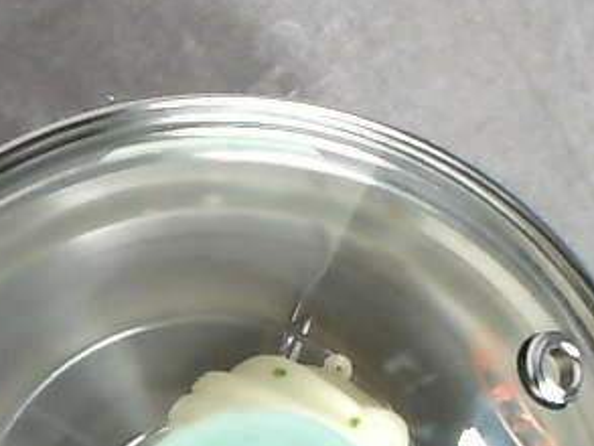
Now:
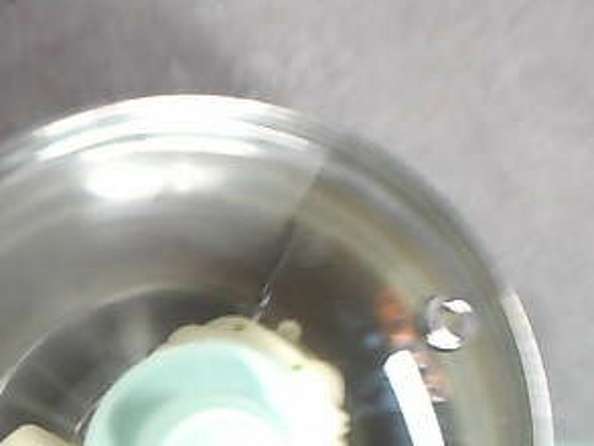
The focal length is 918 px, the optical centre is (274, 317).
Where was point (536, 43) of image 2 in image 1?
out of view
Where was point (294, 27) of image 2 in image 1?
out of view
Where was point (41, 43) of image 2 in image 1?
[32, 17]
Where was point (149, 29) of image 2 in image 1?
out of view
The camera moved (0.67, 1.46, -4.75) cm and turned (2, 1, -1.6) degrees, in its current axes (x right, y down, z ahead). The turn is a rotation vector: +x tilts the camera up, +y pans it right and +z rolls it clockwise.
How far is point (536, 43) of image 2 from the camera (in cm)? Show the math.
Same point in image 1: out of view, so can't triangulate
Estimated depth ≈ 39.2 cm
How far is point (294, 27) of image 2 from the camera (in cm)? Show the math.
Same point in image 1: out of view, so can't triangulate
Estimated depth ≈ 37.5 cm
